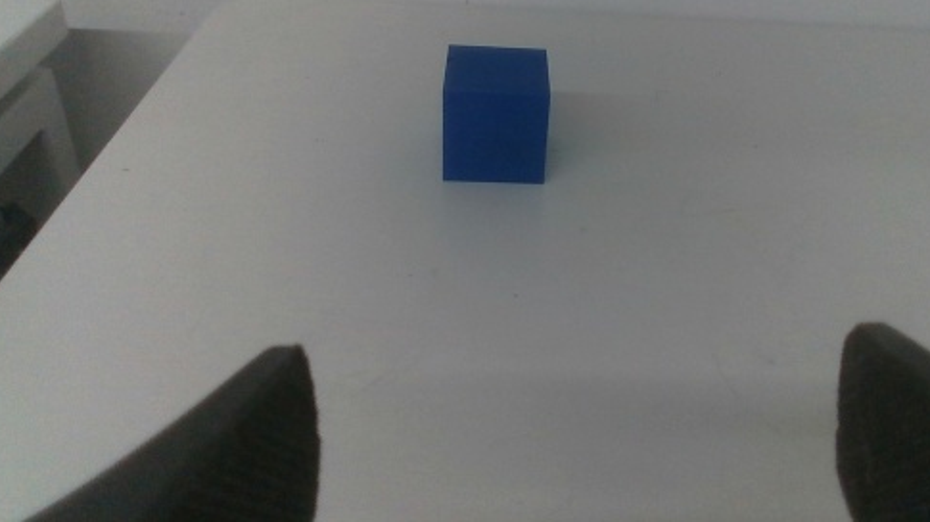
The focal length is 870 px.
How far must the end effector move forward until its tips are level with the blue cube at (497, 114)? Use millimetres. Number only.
297
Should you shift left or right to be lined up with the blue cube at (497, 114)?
left
